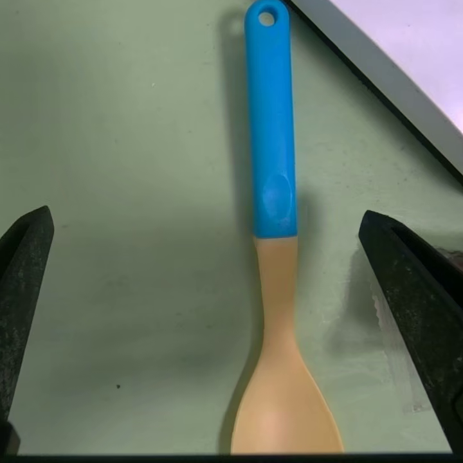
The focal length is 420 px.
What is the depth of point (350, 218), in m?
0.150
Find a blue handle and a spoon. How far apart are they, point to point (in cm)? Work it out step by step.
Blue handle: at (269, 97), depth ≈ 13.4 cm
Spoon: at (283, 425), depth ≈ 15.3 cm
Offset in the image plane ≈ 11.6 cm
Depth offset = 15.3 - 13.4 = 1.9 cm
Total distance = √(offset in the image plane² + depth offset²) = √(11.6² + 1.9²) = 11.8 cm
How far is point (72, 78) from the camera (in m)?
0.154
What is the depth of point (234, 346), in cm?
15.5
